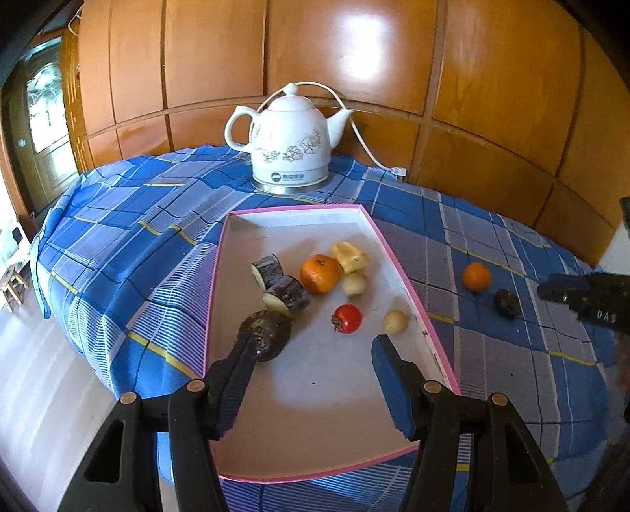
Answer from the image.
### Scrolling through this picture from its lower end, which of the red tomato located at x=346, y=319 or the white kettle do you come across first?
The red tomato.

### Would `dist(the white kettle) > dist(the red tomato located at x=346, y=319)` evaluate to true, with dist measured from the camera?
Yes.

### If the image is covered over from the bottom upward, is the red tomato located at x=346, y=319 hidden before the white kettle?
Yes.

